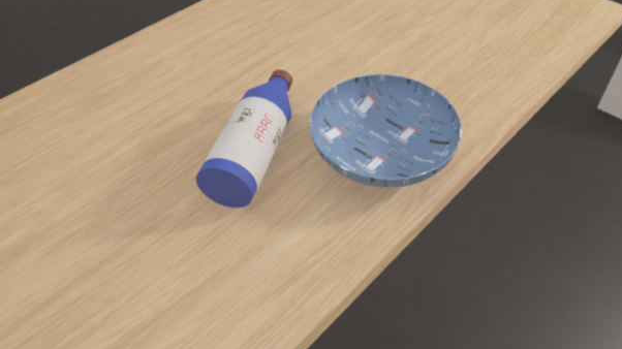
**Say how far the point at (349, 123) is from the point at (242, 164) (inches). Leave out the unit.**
6.8

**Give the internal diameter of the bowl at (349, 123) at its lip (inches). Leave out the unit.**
6.9

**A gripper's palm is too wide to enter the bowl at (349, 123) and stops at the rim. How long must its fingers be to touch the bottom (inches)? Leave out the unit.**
1.7

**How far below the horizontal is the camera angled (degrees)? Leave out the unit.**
49

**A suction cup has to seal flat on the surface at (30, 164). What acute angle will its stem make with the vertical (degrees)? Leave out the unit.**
0

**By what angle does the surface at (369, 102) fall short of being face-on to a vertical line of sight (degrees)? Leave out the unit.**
34

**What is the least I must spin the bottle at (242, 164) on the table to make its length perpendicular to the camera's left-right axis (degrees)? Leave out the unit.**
19

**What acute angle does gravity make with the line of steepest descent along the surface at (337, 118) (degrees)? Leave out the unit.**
57

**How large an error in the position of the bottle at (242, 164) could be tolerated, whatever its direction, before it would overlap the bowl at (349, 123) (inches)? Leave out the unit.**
1.2

